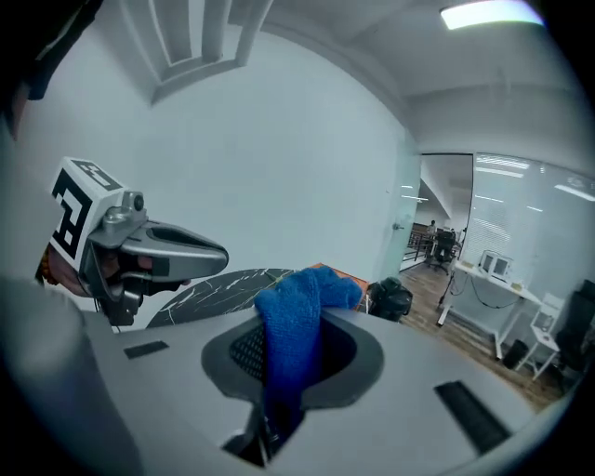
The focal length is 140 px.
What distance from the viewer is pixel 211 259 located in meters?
0.132

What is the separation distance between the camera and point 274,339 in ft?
0.229

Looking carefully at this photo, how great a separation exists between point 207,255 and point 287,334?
0.110 m

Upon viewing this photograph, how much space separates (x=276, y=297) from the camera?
0.258 ft

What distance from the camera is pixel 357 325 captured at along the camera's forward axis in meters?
0.064

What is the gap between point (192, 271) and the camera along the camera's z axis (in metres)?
0.115

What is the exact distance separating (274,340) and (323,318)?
0.105ft

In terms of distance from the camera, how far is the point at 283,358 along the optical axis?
68 millimetres

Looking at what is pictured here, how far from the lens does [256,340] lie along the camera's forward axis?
68mm

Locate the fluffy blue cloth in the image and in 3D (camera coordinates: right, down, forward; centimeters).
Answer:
(290, 302), at (-0.4, 4.0, 7.7)

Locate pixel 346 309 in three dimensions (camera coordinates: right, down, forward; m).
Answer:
(0.033, 0.051, 0.088)

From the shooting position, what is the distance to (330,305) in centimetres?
8.9

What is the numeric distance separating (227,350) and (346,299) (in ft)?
0.257

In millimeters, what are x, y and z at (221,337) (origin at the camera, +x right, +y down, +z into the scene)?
(-36, 49, 53)

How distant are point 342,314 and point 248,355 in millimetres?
60
